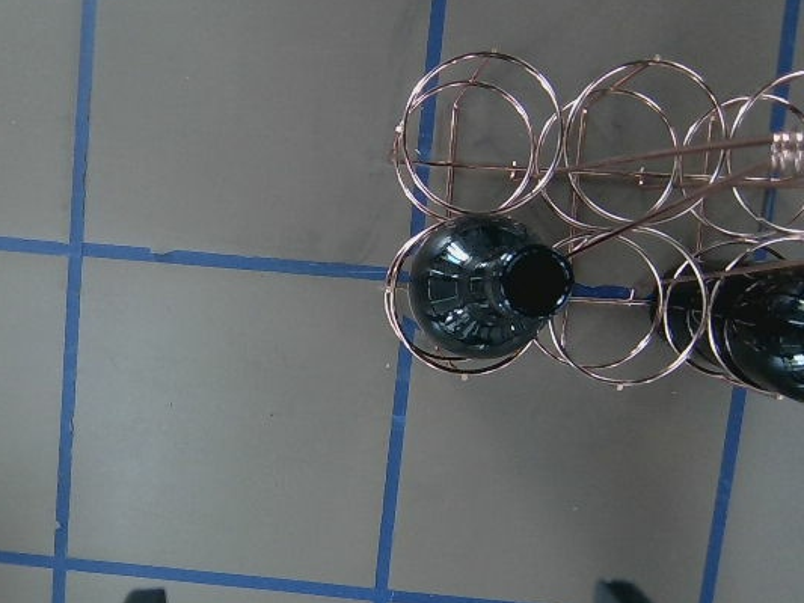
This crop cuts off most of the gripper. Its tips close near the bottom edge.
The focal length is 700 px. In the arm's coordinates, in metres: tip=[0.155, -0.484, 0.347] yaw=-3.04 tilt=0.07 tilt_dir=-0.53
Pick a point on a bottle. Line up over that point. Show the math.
Bottle: at (487, 285)
Where the gripper would land: (370, 397)
Error right in the image ≈ 0.045 m
Error up in the image ≈ 0.074 m
Image right, in the arm's axes = (cos(yaw), sin(yaw)) = (cos(-3.04), sin(-3.04)) = (-0.995, -0.101)
Image up, in the arm's axes = (-sin(yaw), cos(yaw)) = (0.101, -0.995)
Move = error right × image right + error up × image up = 0.045 × (-0.995, -0.101) + 0.074 × (0.101, -0.995) = (-0.037, -0.078) m
Target = tip + move = (0.155, -0.484) + (-0.037, -0.078) = (0.118, -0.562) m
Distance to move = √((-0.037)² + (-0.078)²) = 0.086 m
Lined up before the move (within 0.02 m)? 0.086 ≥ 0.02, so no
